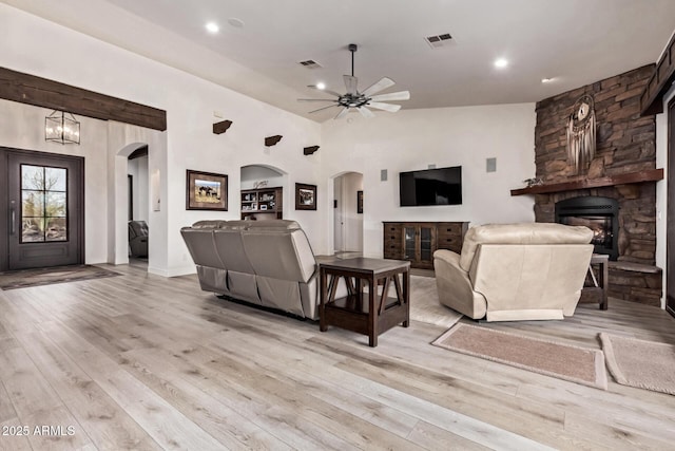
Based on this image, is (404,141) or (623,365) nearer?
(623,365)

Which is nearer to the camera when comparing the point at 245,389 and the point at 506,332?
the point at 245,389

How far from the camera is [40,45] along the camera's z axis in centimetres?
437

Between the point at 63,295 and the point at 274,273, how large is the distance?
10.5 feet

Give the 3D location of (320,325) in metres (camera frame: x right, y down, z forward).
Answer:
(-0.16, 0.89, 2.99)

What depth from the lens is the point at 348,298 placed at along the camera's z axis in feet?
10.5

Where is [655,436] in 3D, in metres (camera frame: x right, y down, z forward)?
(1.47, 0.98, 1.56)

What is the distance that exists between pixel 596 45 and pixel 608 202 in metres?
2.17

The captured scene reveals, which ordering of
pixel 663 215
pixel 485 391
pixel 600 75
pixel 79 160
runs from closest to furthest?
1. pixel 485 391
2. pixel 663 215
3. pixel 600 75
4. pixel 79 160

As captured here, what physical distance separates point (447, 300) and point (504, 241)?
0.98m

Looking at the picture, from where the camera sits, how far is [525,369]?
2.23 m

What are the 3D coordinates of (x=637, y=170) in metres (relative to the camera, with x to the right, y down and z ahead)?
(4.00, -0.73, 4.48)

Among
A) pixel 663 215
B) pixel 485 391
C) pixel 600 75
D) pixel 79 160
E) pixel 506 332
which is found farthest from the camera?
pixel 79 160

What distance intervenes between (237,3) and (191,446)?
13.3ft

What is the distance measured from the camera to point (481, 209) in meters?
6.68

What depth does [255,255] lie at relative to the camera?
3.25 metres

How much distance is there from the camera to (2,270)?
21.0 feet

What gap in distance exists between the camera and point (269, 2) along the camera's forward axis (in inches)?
143

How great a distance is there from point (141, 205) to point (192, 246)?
22.1ft

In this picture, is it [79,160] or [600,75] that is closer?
[600,75]

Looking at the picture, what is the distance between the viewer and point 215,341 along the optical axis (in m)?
2.74

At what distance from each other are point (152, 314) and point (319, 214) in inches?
225

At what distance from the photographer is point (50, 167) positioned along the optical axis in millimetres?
6957
